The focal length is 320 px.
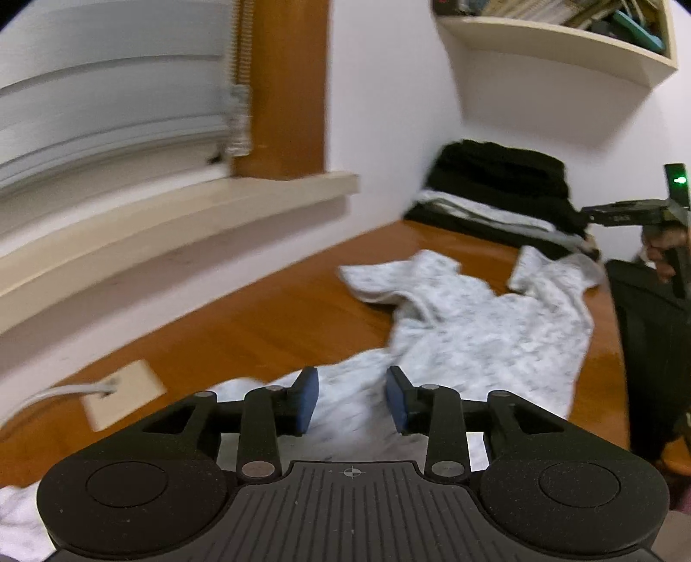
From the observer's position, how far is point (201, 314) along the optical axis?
0.306 meters

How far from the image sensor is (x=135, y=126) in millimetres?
243

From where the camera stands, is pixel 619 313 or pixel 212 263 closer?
pixel 212 263

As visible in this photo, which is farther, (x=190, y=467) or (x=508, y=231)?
(x=508, y=231)

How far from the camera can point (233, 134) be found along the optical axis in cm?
33.1

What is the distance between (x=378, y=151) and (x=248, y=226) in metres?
0.270

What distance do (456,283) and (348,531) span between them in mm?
288

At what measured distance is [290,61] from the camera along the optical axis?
28.2 centimetres

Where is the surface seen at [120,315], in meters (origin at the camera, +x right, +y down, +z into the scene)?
(-0.218, 0.019, 0.243)

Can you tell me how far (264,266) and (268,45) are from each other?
0.881ft

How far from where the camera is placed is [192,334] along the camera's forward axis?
278mm

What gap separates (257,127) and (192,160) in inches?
3.72

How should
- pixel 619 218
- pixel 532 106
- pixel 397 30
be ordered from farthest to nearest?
pixel 532 106, pixel 397 30, pixel 619 218

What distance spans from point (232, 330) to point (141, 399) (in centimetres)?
11.2

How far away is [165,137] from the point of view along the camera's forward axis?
274 millimetres

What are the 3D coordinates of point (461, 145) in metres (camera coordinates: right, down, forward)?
(0.232, -0.321, 0.615)

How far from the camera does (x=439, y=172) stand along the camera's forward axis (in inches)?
24.63

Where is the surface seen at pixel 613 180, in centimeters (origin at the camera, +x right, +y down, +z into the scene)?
(66.6, -29.3, 58.3)

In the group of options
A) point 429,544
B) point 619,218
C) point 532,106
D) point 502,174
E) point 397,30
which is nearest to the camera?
point 429,544

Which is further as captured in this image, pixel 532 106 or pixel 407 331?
pixel 532 106

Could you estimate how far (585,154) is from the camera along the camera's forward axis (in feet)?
1.978

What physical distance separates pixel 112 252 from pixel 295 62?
27.3 centimetres

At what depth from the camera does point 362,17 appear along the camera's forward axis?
344mm
